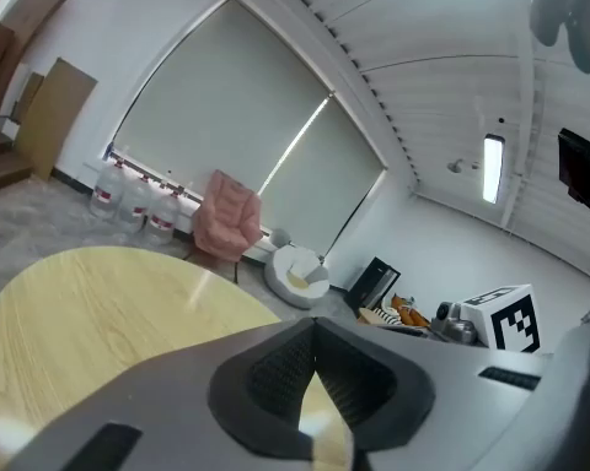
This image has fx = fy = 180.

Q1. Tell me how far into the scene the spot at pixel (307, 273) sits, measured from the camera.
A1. Somewhere near 2.48 m.

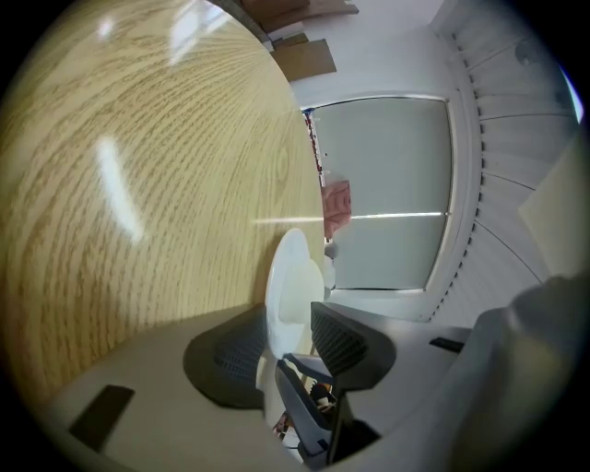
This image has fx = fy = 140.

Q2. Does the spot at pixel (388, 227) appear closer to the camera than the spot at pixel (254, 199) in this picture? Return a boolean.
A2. false

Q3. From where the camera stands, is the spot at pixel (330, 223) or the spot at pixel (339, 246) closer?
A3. Closer: the spot at pixel (330, 223)

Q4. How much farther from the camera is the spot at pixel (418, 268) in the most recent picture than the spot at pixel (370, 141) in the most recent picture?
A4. Roughly 0.55 m.

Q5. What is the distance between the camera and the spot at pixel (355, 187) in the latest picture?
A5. Maybe 1.86 m.

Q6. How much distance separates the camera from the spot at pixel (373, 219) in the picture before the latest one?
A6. Depth: 3.13 m.

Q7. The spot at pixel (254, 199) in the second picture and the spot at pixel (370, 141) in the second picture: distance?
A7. I get 2.17 m.

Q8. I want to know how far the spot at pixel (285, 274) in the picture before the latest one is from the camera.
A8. That's 2.18 m.

